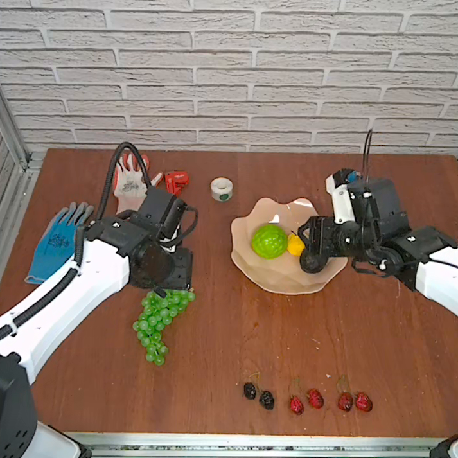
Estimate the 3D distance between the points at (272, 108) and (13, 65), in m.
0.619
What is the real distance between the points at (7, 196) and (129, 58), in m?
0.485
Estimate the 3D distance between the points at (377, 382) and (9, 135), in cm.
101.7
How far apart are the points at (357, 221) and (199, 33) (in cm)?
57.5
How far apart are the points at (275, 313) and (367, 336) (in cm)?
18.6
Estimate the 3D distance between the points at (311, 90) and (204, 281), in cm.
52.6
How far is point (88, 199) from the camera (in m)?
1.137
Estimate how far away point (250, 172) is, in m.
1.221
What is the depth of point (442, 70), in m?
1.090
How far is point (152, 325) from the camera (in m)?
0.895
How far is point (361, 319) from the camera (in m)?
0.960
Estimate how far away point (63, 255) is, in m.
1.021
